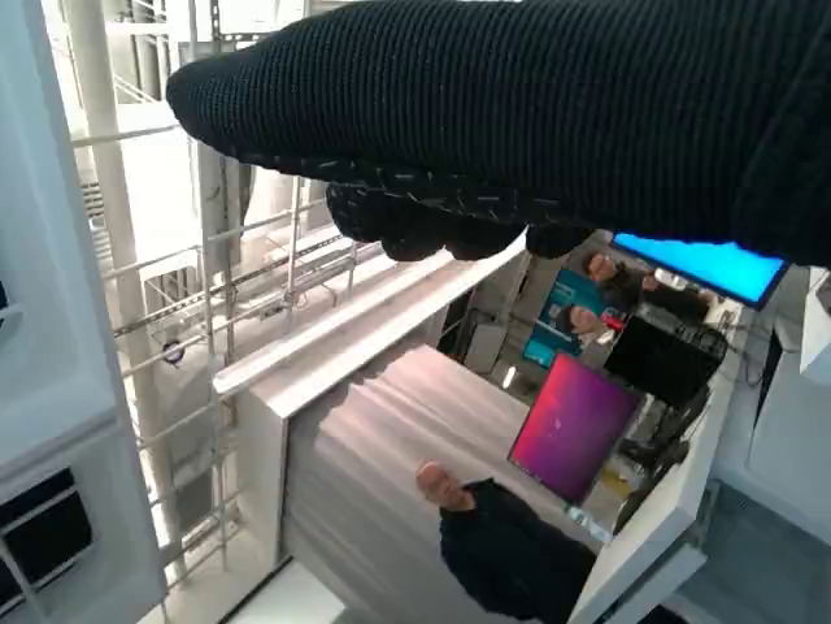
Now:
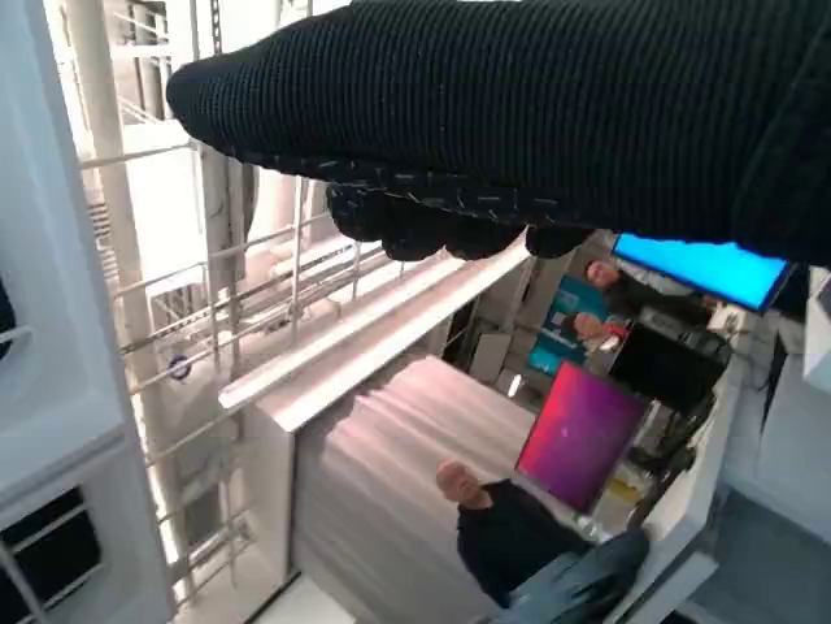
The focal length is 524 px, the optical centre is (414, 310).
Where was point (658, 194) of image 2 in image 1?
on the gripper
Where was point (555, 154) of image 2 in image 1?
on the gripper
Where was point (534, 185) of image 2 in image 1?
on the gripper
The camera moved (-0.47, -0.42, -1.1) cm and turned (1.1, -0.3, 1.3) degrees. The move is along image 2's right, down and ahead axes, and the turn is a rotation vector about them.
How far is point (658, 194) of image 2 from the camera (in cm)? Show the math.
Same point in image 1: it moves with the camera, so can't triangulate
Depth by eye: about 5.8 cm
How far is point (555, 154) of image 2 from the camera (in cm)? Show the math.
Same point in image 1: it moves with the camera, so can't triangulate
Depth by eye: about 6.2 cm
